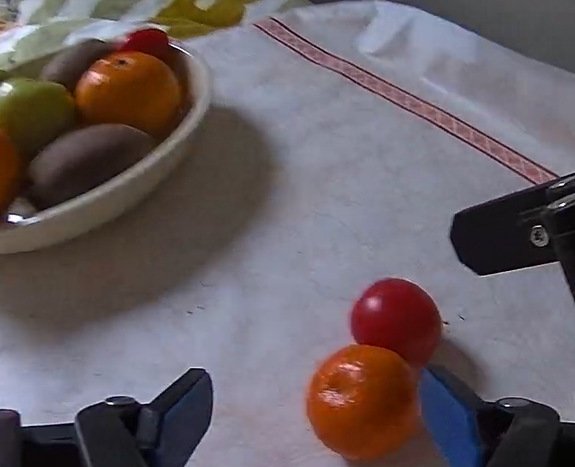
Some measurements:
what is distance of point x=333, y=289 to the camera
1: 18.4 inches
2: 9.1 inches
2
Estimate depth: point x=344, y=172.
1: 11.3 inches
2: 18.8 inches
1
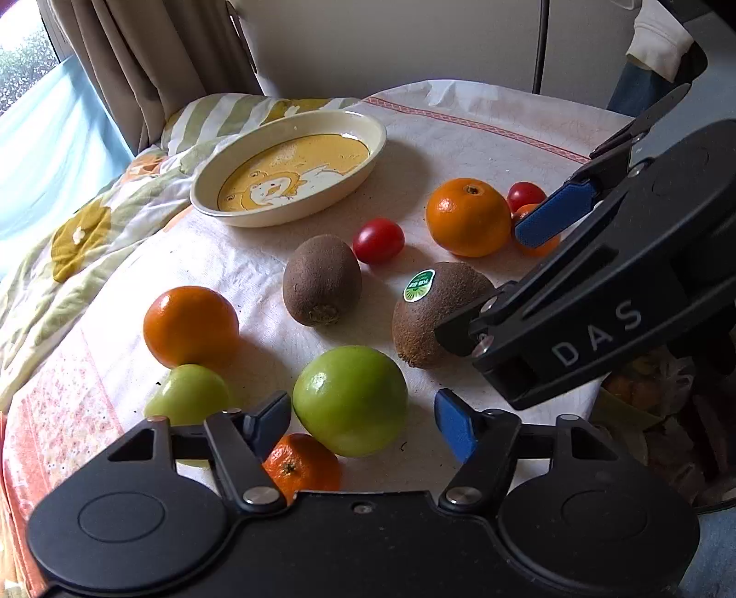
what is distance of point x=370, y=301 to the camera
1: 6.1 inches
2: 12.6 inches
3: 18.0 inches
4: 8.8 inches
4
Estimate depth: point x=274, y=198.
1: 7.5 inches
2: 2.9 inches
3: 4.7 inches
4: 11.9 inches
4
